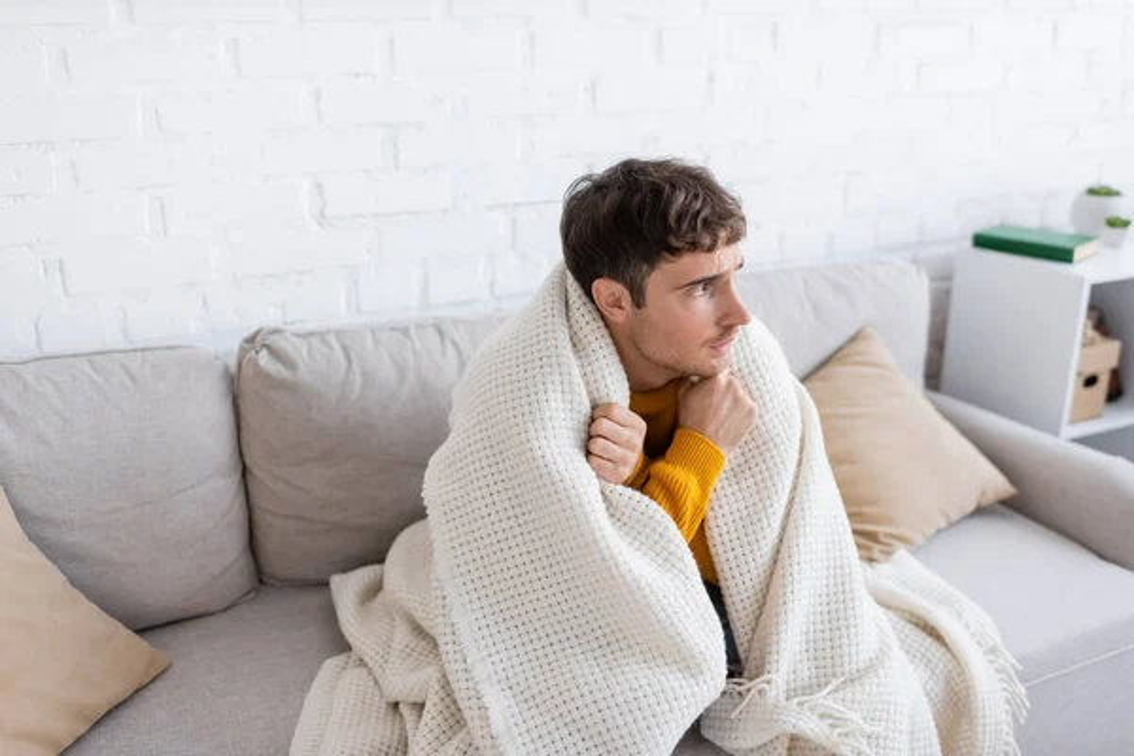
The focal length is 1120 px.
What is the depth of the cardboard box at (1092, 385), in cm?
251.6
